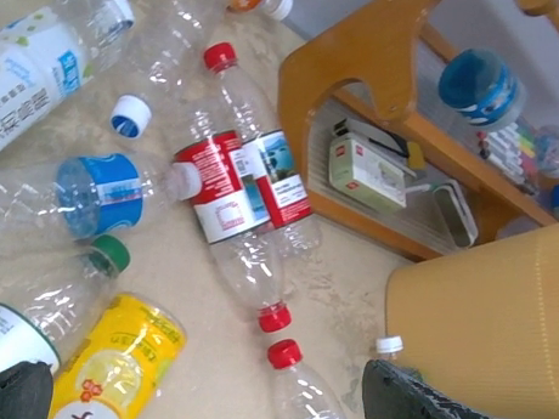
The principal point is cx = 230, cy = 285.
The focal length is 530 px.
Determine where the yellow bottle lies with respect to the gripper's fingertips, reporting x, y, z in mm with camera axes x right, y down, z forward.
[-77, 43, 210]
